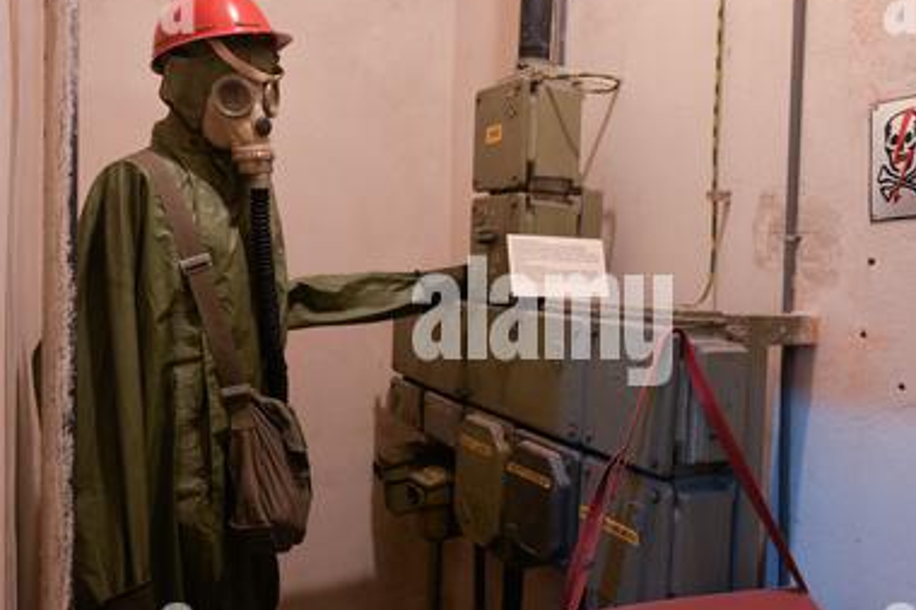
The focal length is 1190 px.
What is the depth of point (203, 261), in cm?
196.8
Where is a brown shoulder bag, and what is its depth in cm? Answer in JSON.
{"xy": [249, 411], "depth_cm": 200.4}
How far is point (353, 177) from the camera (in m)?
2.760
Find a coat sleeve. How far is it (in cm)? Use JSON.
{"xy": [109, 394], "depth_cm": 194.6}
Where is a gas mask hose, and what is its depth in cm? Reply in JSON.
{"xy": [266, 292], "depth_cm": 208.1}
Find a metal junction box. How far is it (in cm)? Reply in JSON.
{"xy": [596, 386], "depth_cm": 190.9}
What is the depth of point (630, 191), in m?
2.278
